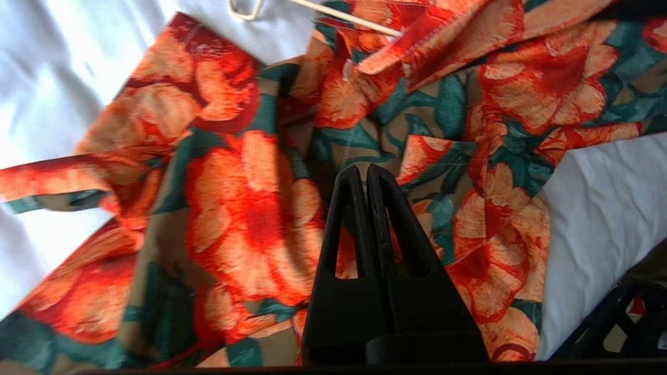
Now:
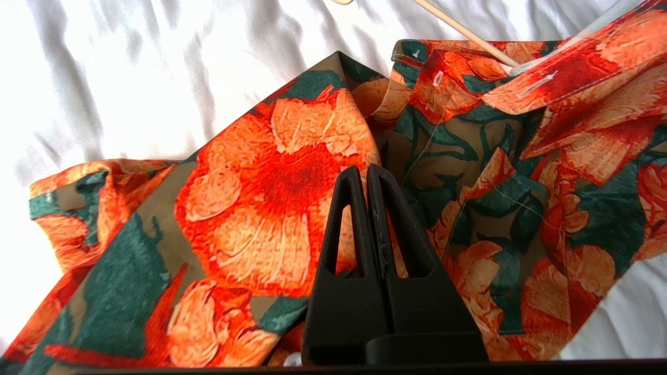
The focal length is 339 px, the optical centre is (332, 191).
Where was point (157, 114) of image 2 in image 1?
[107, 39]
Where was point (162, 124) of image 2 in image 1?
[113, 47]
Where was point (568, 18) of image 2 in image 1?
out of view
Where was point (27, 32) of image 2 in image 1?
out of view
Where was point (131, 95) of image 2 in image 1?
[81, 23]
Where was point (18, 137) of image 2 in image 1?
out of view
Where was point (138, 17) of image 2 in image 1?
out of view
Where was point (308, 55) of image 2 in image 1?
out of view
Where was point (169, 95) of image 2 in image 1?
[115, 22]
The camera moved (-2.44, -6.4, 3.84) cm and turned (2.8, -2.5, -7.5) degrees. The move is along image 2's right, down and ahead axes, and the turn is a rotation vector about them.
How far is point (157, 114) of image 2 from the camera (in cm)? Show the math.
In image 1: (107, 39)
Lens distortion: small
With the camera's turn undone = (107, 39) rotated by (-2.8, 2.5, 7.5) degrees = (152, 36)
Disparity in y = 36 - 114 = -78 px
Pixels from centre = 36 - 191 = -155 px
Depth = (focal length * move down - pixels from centre * move ahead) / disparity = (339 * (-6.4) - (-155) * 3.84) / (-78) = (-2169.6 - (-595.2)) / (-78) = -1574.4 / (-78) = 20.2 cm
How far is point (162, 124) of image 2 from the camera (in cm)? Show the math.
In image 1: (113, 47)
Lens distortion: small
With the camera's turn undone = (113, 47) rotated by (-2.8, 2.5, 7.5) degrees = (156, 45)
Disparity in y = 45 - 124 = -79 px
Pixels from centre = 45 - 191 = -146 px
Depth = (focal length * move down - pixels from centre * move ahead) / disparity = (339 * (-6.4) - (-146) * 3.84) / (-79) = (-2169.6 - (-560.64)) / (-79) = -1608.96 / (-79) = 20.4 cm
